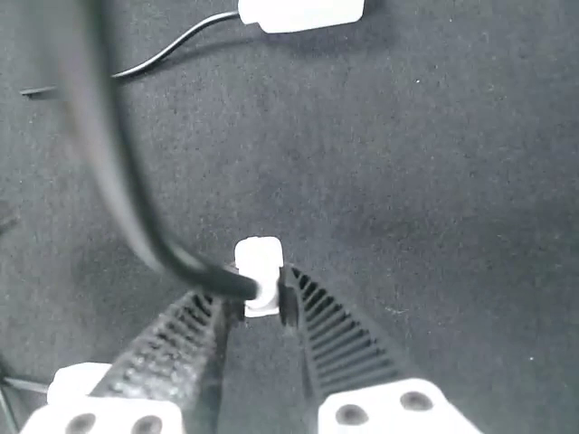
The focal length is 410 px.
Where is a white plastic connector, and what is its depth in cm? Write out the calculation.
Pixel: (276, 15)
Endpoints: (241, 16), (360, 16)
Apparent span = 360 - 241 = 119 px
Actual span ~ 5.7 cm
Depth = focal length * actual span / apparent span = 410 * 5.7 / 119 = 19.6 cm
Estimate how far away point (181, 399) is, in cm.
7.8
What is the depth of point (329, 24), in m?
0.193
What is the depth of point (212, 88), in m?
0.200
